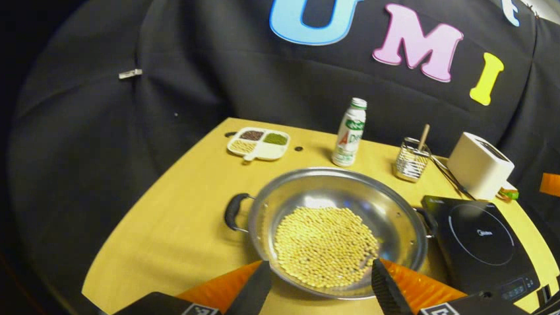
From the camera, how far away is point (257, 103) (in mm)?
763

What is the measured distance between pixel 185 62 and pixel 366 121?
756mm

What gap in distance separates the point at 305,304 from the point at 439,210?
33.3 centimetres

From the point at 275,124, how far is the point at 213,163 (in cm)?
34.8

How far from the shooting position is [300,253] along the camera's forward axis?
0.967ft

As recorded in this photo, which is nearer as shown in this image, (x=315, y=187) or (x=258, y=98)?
(x=315, y=187)

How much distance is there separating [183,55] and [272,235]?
783mm

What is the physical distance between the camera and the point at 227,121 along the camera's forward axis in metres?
0.770

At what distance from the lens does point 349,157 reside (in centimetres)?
54.1

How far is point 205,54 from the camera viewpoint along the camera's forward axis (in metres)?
0.668

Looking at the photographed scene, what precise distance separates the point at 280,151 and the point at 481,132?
3.086 ft

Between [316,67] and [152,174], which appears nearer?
[316,67]

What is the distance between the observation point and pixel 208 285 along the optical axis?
0.332ft

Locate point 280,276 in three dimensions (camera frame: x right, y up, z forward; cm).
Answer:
(-0.7, -16.2, 21.9)

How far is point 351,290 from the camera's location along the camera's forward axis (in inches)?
8.97

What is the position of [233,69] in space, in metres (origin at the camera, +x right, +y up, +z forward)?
(-0.181, 0.362, 0.699)

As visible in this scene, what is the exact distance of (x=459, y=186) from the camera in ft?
1.525

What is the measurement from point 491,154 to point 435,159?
259 millimetres

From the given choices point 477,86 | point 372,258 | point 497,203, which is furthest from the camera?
point 477,86

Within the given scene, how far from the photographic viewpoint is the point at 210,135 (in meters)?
0.659

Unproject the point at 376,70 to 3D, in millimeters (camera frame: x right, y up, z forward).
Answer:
(334, 365, 648)

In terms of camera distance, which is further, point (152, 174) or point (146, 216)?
point (152, 174)

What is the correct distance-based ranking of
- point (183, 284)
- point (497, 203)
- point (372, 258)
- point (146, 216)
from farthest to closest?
point (497, 203)
point (146, 216)
point (372, 258)
point (183, 284)
